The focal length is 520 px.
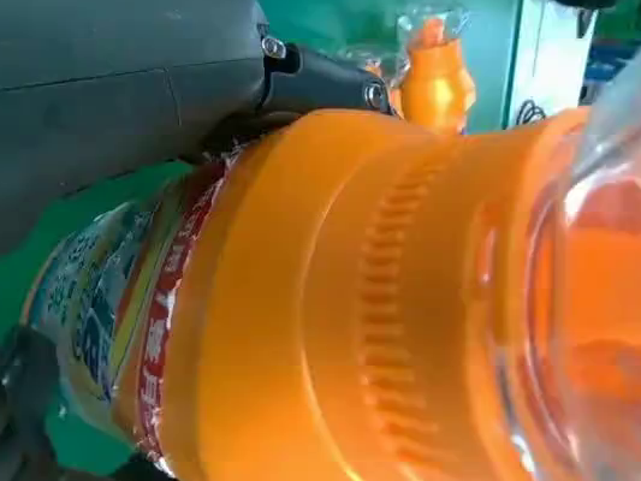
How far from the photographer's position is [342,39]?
0.40 m

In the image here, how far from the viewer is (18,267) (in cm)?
23.2

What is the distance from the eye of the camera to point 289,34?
13.63 inches

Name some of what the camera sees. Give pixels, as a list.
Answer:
- bottle (368, 324)

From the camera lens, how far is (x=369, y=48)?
42.3 cm
